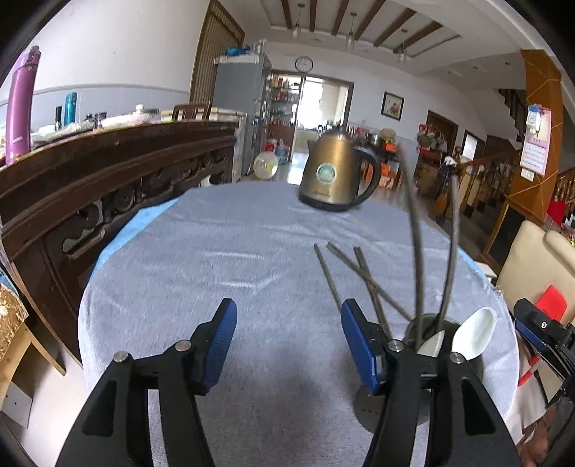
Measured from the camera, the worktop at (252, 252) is 362 millimeters away.
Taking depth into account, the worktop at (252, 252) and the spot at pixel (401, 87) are 5140 millimeters apart.
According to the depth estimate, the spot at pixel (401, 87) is 3309 millimeters from the camera.
